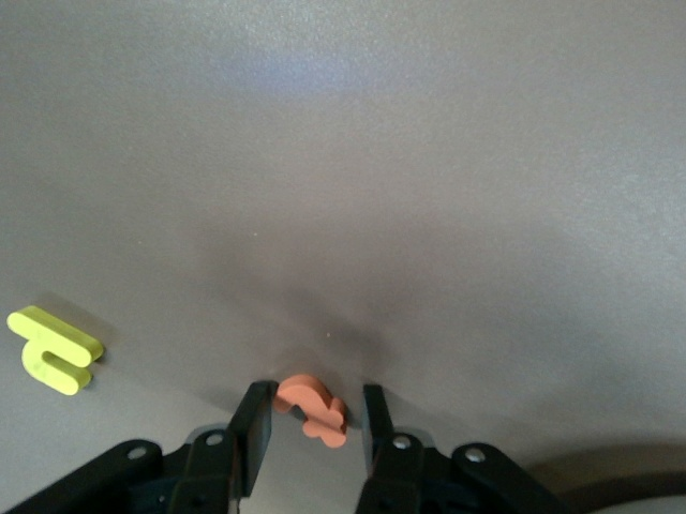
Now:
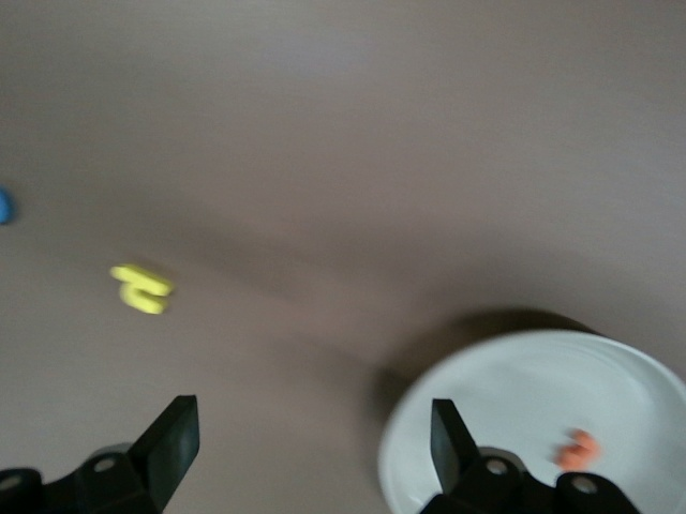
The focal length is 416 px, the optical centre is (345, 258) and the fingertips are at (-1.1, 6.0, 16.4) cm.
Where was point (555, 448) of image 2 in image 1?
out of view
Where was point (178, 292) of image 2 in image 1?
[112, 359]
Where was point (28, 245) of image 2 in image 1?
out of view
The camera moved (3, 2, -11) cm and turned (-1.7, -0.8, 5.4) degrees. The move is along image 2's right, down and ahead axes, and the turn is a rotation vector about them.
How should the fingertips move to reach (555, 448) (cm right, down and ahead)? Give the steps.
In image 1: out of view, so can't triangulate
Depth ≈ 28.1 cm
Right of the camera ≈ 14.4 cm
Down from the camera ≈ 13.0 cm
From the fingertips = (right, down, depth) - fingertips = (14.4, 13.0, 28.1) - (-1.1, 6.0, 16.4) = (15.5, 7.0, 11.7) cm
Would the fingertips close on that exact spot? no
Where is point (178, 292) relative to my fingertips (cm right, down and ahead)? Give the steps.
In image 1: (112, 359)
Lens distortion: small
Without the rotation = (112, 359) rotated by (1.7, 0.8, -5.4) degrees = (131, 366)
Parallax in y = 366 - 292 = 74 px
Pixels from centre = 366 - 258 = 108 px
Depth = (focal length × move down - pixels from centre × move ahead) / parallax = (416 × 2 - 108 × (-11)) / 74 = (832 - (-1188)) / 74 = 2020 / 74 = 27.3 cm
Right of the camera = (x - centre x) × depth / focal length = (178 - 345) × 27.3 / 416 = -11.0 cm
Down from the camera = (y - centre y) × depth / focal length = (292 - 258) × 27.3 / 416 = 2.2 cm
From the fingertips = (right, down, depth) - fingertips = (-11.0, 2.2, 27.3) - (-1.1, 6.0, 16.4) = (-9.9, -3.8, 10.9) cm
Would the fingertips close on that exact spot? no
